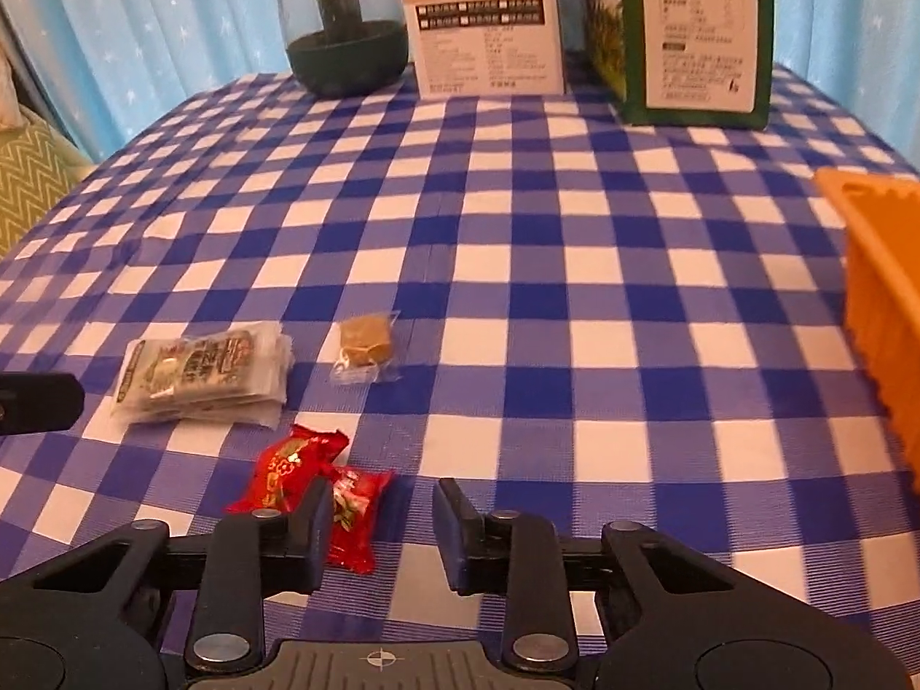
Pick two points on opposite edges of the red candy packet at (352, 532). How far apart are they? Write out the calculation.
Physical size ≈ 3.3 cm
Edge pixels: (348, 569), (359, 470)
Size in the image = √((359 - 348)² + (569 - 470)²) = 100 px
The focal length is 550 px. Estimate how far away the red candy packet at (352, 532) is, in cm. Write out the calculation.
Depth = focal length × physical size / size in the image = 550 × 3.3 / 100 = 18.1 cm
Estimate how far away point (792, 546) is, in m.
0.136
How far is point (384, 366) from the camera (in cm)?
23.2
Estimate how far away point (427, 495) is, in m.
0.186
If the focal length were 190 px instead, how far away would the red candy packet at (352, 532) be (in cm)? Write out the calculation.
Depth = focal length × physical size / size in the image = 190 × 3.3 / 100 = 6.3 cm
